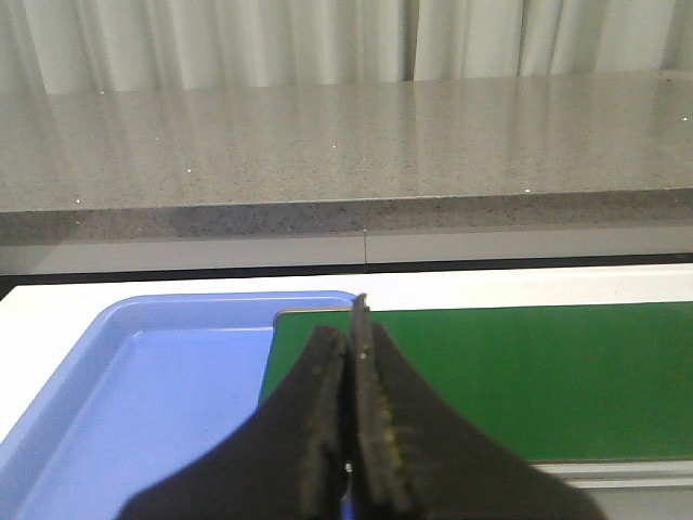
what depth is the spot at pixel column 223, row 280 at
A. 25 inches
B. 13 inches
A.

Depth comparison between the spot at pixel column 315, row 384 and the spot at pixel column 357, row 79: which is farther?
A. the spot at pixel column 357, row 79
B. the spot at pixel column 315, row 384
A.

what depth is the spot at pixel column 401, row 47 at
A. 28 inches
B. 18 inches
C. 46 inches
C.

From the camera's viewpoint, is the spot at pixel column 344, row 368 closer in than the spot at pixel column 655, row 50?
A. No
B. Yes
B.

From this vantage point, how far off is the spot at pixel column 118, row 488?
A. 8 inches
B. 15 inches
B.

